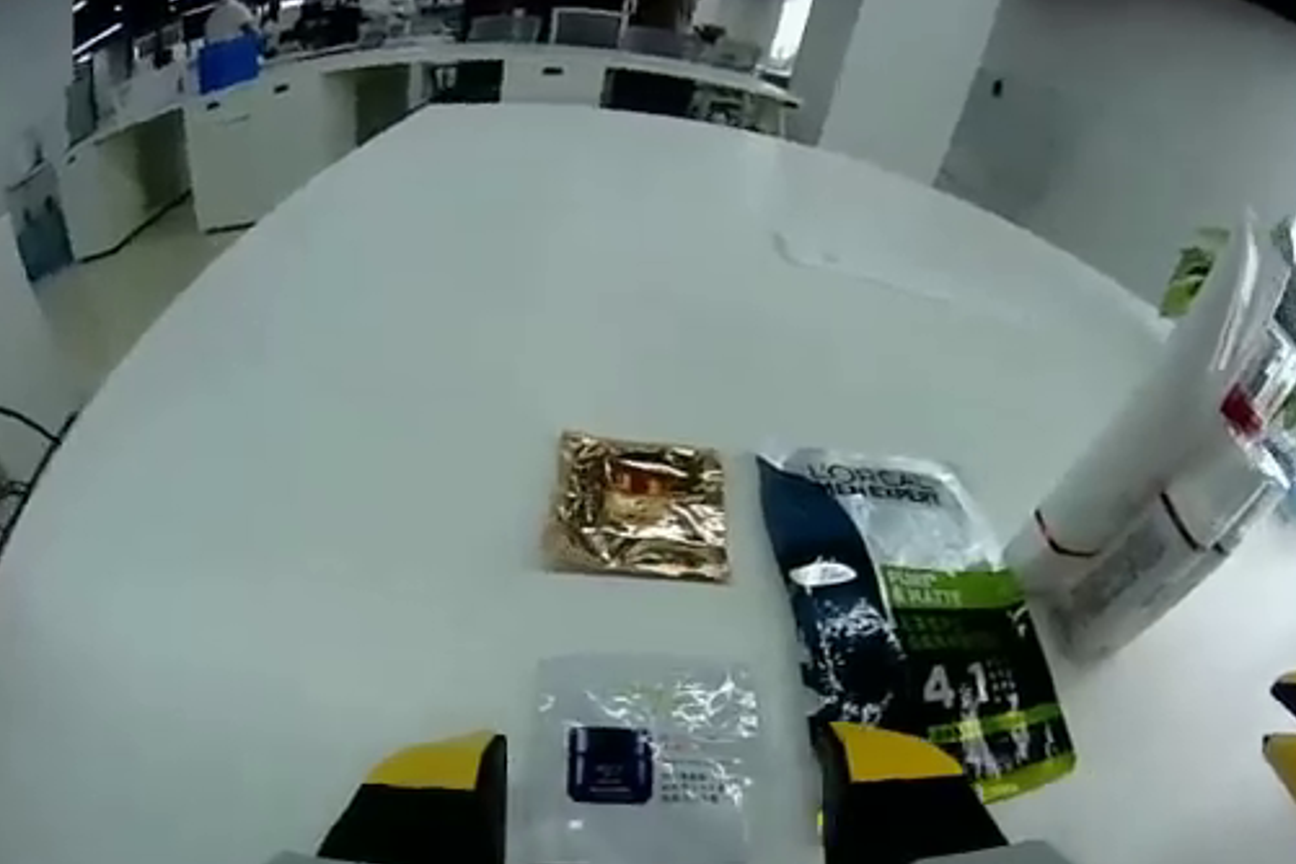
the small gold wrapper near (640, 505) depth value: 19.9 centimetres
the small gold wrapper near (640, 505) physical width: 6.1 centimetres
